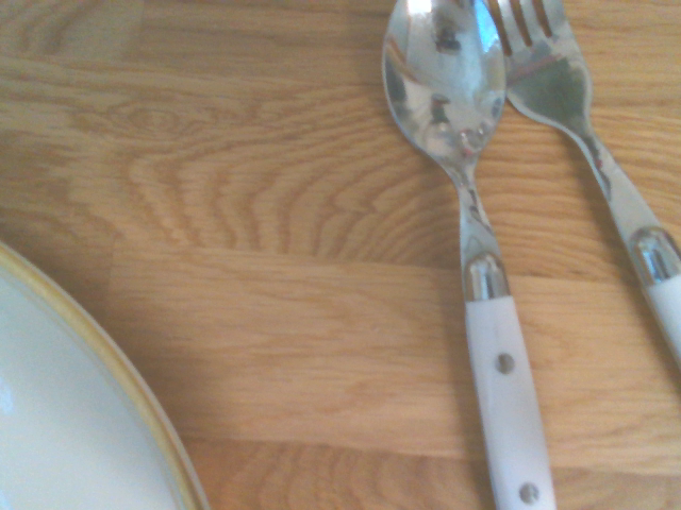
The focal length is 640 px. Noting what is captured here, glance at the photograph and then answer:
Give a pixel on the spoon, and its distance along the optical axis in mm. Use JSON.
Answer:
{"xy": [505, 367], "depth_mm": 189}

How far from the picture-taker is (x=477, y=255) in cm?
19.7

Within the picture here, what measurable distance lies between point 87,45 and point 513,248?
15.7 centimetres

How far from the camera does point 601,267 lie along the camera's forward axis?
0.706 ft

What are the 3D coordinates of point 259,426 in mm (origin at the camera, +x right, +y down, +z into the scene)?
(-26, 56, 205)

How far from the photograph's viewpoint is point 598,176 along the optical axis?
210 millimetres

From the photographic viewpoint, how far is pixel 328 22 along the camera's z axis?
0.221 metres

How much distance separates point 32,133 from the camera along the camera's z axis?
21.3 cm

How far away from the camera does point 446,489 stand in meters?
0.203

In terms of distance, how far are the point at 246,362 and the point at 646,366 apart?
0.129 metres

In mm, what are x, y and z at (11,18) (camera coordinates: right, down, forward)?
(-110, -77, 217)

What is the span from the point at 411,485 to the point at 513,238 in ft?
0.282

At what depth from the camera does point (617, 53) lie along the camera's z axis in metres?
0.223

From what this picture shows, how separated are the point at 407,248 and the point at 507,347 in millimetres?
46

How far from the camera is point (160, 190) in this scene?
0.698ft
